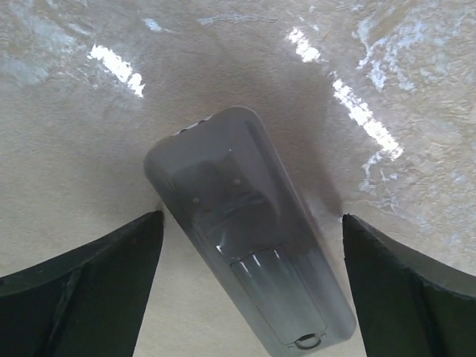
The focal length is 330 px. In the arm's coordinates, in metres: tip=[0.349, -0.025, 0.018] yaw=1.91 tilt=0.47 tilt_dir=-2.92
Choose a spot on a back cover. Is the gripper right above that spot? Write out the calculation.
Back cover: pixel (248, 257)
Where the gripper would land: (251, 221)
Error right in the image ≈ -0.002 m
Error up in the image ≈ -0.006 m
Image right, in the arm's axes = (cos(yaw), sin(yaw)) = (cos(1.91), sin(1.91)) = (-0.333, 0.943)
Image up, in the arm's axes = (-sin(yaw), cos(yaw)) = (-0.943, -0.333)
Move = error right · image right + error up · image up = -0.002 · (-0.333, 0.943) + (-0.006) · (-0.943, -0.333) = (0.006, 0.000) m
New position = tip + move = (0.349, -0.025) + (0.006, 0.000) = (0.355, -0.025) m
Distance to move = √(0.006² + 0.000²) = 0.006 m
Lined up (within 0.02 m)? 0.006 < 0.02, so yes
